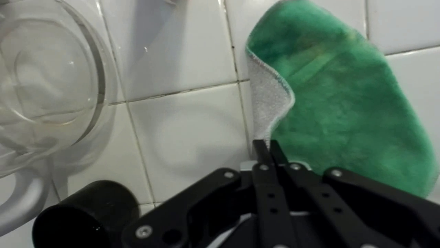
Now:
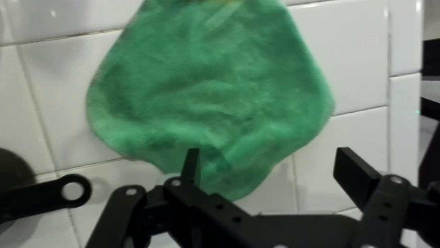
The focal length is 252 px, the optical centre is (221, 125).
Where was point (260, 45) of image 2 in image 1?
[351, 98]
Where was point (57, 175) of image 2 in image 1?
[155, 206]
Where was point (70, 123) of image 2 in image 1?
[165, 167]
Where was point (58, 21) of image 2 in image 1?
[159, 82]
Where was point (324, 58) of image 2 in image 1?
[433, 111]
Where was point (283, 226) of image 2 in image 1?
on the gripper
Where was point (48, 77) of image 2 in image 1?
[149, 128]
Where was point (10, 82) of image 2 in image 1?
[122, 132]
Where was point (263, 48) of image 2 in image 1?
[356, 101]
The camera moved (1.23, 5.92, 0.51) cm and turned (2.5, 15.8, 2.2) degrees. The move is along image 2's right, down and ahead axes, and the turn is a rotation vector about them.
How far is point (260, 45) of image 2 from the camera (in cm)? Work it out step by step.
In image 1: (351, 98)
Lens distortion: small
Without the rotation = (351, 98) rotated by (-2.5, -15.8, -2.2) degrees = (271, 108)
Parallax in y = 108 - 45 = 63 px
Pixels from centre = 108 - 125 = -17 px
Depth = (focal length × move down - pixels from centre × move ahead) / parallax = (252 × 5.92 - (-17) × 0.51) / 63 = (1491.84 - (-8.67)) / 63 = 1500.51 / 63 = 23.8 cm
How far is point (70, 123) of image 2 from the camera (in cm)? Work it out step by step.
In image 1: (165, 167)
Lens distortion: small
Without the rotation = (165, 167) rotated by (-2.5, -15.8, -2.2) degrees = (86, 187)
Parallax in y = 187 - 123 = 64 px
Pixels from centre = 187 - 125 = 62 px
Depth = (focal length × move down - pixels from centre × move ahead) / parallax = (252 × 5.92 - 62 × 0.51) / 64 = (1491.84 - 31.62) / 64 = 1460.22 / 64 = 22.8 cm
